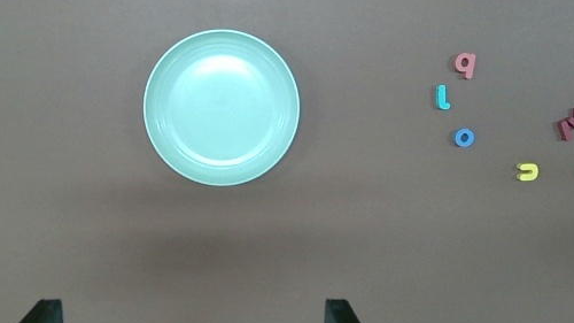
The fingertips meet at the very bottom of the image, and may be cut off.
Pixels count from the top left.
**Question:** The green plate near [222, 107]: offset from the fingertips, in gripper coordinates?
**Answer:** Right by 9 mm, up by 69 mm, forward by 423 mm.

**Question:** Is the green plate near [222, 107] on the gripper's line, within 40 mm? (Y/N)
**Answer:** N.

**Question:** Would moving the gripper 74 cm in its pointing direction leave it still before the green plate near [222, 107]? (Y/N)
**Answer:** N.

